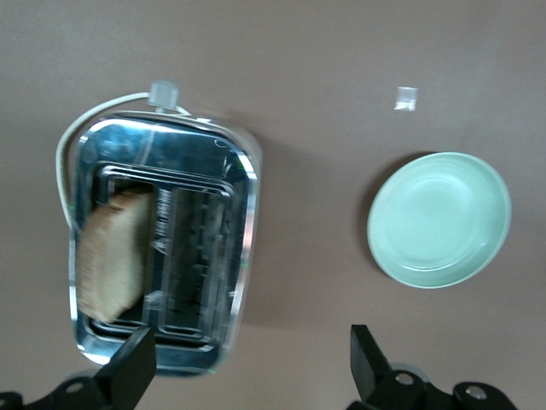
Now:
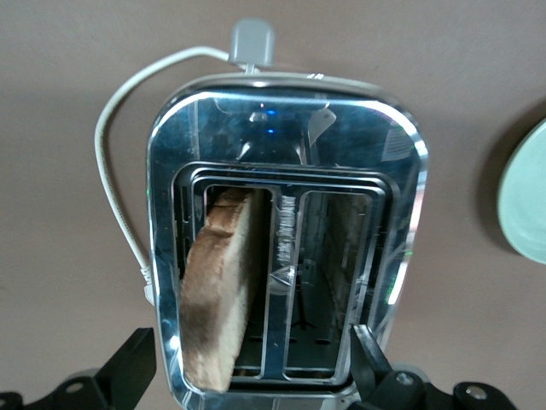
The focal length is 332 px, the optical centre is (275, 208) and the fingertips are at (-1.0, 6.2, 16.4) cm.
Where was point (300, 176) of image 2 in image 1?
[174, 178]
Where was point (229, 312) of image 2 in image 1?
[116, 264]
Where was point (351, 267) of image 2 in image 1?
[212, 249]
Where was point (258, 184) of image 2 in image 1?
[147, 181]
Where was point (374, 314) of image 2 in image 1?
[226, 284]
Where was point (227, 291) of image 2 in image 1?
[114, 246]
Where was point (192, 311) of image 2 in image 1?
[82, 249]
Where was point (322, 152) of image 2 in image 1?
[186, 163]
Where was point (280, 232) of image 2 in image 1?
[157, 214]
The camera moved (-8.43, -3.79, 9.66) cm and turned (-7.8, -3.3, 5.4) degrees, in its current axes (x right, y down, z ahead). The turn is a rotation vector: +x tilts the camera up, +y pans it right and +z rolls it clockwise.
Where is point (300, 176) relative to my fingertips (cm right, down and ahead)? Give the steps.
Match in image 1: (174, 178)
Lens distortion: small
Without the rotation = (174, 178) rotated by (7.8, 3.3, -5.4) degrees = (188, 141)
Parallax in x = 188 - 300 = -112 px
Pixels from centre = 188 - 275 = -87 px
Depth = (focal length * move right - pixels from centre * move ahead) / parallax = (332 * (-8.43) - (-87) * 9.66) / (-112) = (-2798.76 - (-840.42)) / (-112) = -1958.34 / (-112) = 17.5 cm
Right of the camera = (x - centre x) * depth / focal length = (300 - 275) * 17.5 / 332 = 1.3 cm
Down from the camera = (y - centre y) * depth / focal length = (176 - 208) * 17.5 / 332 = -1.7 cm
From the fingertips = (right, down, depth) - fingertips = (1.3, -1.7, 17.5) - (-1.0, 6.2, 16.4) = (2.3, -7.9, 1.1) cm
Would closing now pinch that exact spot? no
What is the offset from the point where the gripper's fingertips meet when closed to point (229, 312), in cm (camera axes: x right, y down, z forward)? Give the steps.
Match in image 1: (116, 264)
Lens distortion: small
Without the rotation = (116, 264) rotated by (7.8, 3.3, -5.4) degrees = (145, 231)
Parallax in x = 145 - 229 = -84 px
Pixels from centre = 145 - 275 = -130 px
Depth = (focal length * move right - pixels from centre * move ahead) / parallax = (332 * (-8.43) - (-130) * 9.66) / (-84) = (-2798.76 - (-1255.8)) / (-84) = -1542.96 / (-84) = 18.4 cm
Right of the camera = (x - centre x) * depth / focal length = (229 - 275) * 18.4 / 332 = -2.5 cm
Down from the camera = (y - centre y) * depth / focal length = (312 - 208) * 18.4 / 332 = 5.8 cm
From the fingertips = (right, down, depth) - fingertips = (-2.5, 5.8, 18.4) - (-1.0, 6.2, 16.4) = (-1.5, -0.4, 2.0) cm
Would closing now pinch that exact spot? no
